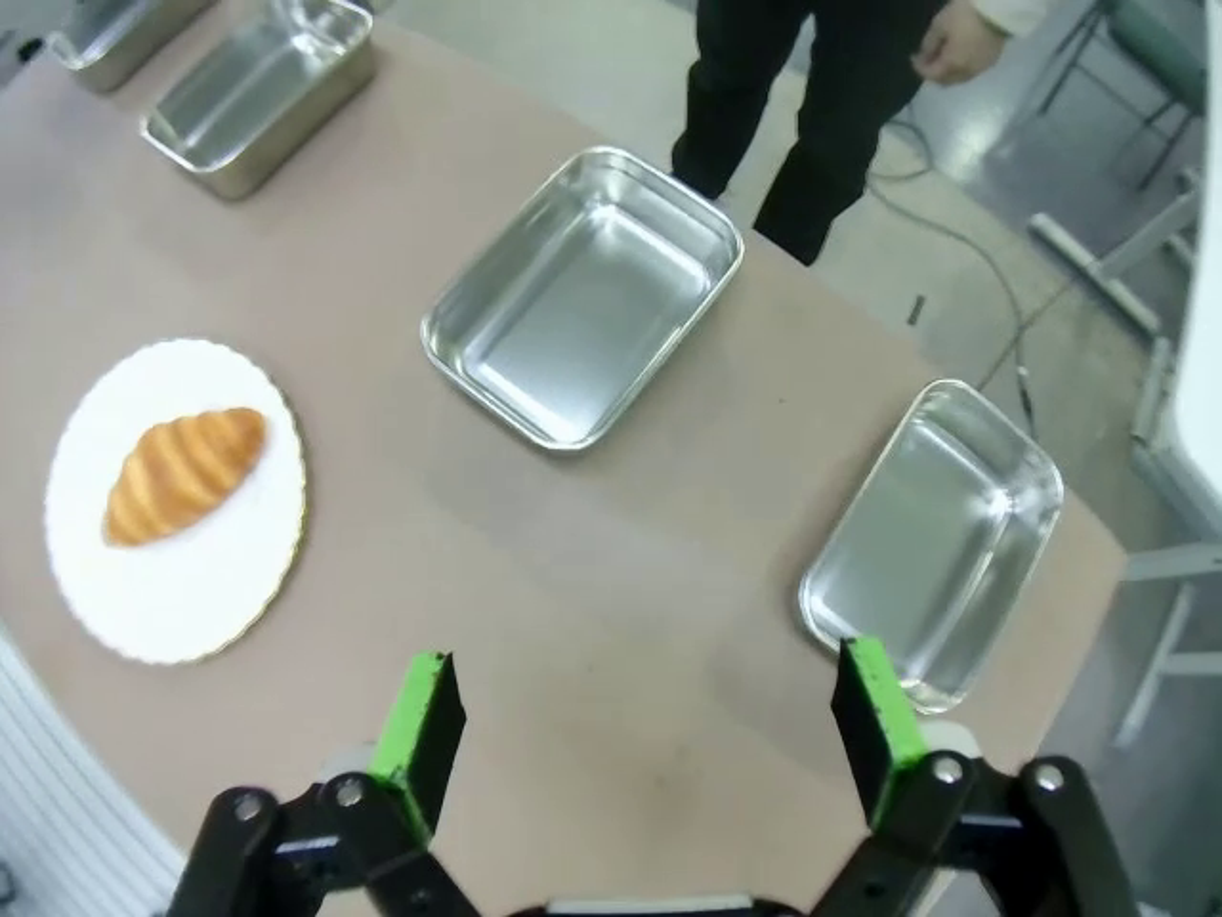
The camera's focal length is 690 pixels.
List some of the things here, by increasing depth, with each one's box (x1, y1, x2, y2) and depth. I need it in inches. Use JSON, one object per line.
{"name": "croissant", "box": [103, 407, 265, 546], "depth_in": 14.2}
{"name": "white plate", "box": [44, 340, 306, 665], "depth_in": 15.1}
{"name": "metal tray", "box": [798, 380, 1064, 713], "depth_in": 16.6}
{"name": "metal tray", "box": [422, 147, 743, 451], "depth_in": 17.1}
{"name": "metal tray", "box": [141, 0, 376, 199], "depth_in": 18.4}

